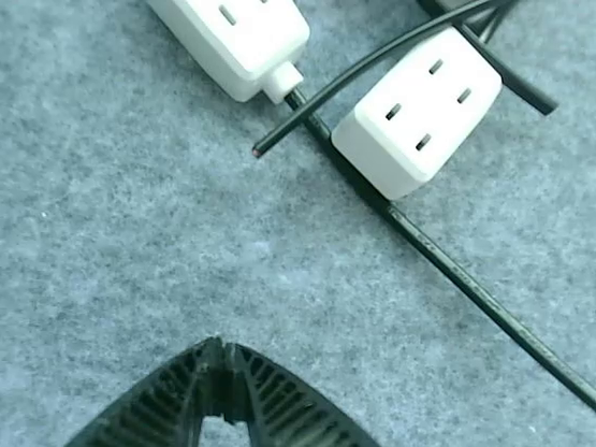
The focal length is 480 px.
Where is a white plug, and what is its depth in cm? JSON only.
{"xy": [427, 104], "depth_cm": 14.1}
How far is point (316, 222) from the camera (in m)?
0.15
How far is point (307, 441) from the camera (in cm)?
8.6
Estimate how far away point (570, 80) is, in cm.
16.9
